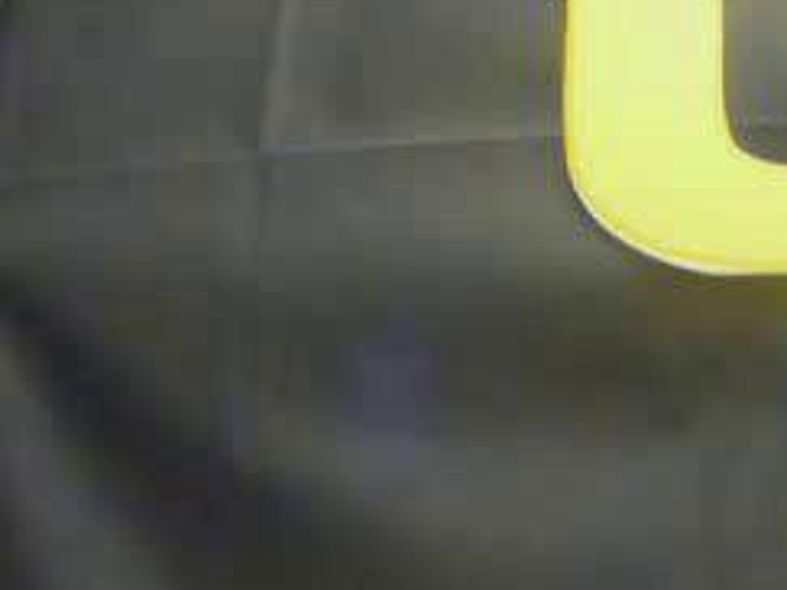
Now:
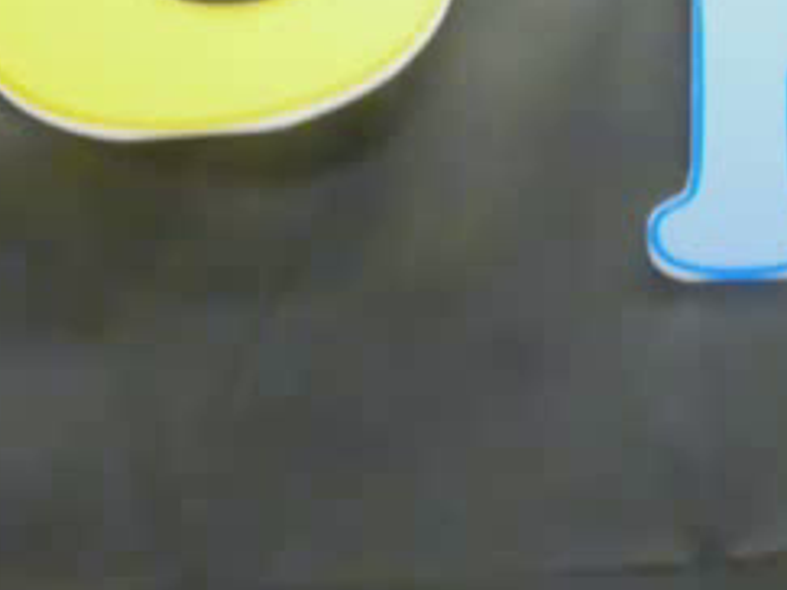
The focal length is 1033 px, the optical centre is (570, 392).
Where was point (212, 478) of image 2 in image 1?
[776, 552]
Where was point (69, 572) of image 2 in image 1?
out of view
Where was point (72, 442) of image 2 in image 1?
[656, 519]
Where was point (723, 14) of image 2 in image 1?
out of view
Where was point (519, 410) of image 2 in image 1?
out of view
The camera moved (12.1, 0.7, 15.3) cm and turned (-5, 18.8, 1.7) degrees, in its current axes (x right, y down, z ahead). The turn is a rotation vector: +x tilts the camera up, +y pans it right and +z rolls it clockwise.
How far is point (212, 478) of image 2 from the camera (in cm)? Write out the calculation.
Same point in image 1: (776, 552)
Lens distortion: too large to triangulate
Depth by eye ≈ 58.9 cm
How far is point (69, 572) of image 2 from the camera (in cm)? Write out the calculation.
Same point in image 1: out of view, so can't triangulate
Depth by eye ≈ 57.9 cm
